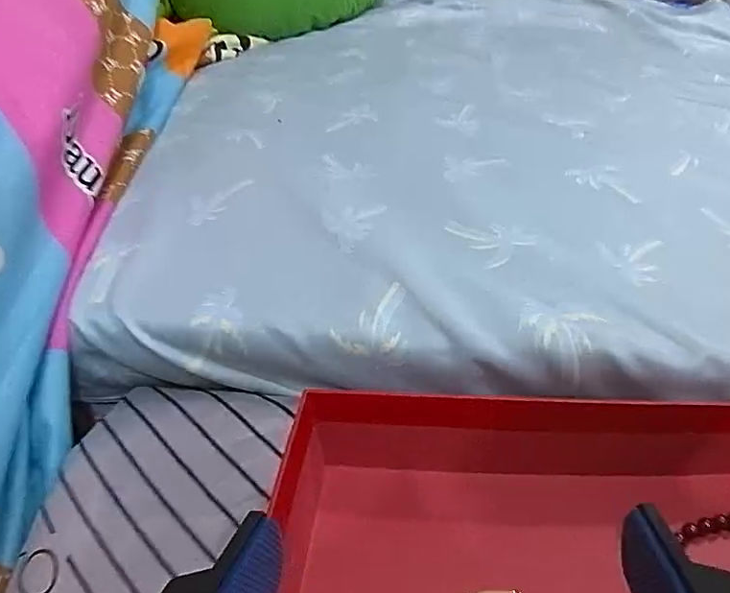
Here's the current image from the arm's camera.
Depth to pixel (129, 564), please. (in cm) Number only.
22.8

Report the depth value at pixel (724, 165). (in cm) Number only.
39.2

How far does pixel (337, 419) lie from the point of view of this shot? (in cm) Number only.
23.9

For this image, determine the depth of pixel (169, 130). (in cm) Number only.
49.3

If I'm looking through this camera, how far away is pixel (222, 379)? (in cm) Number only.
30.1

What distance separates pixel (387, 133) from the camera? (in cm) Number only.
44.6

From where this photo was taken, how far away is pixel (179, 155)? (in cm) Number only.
44.7

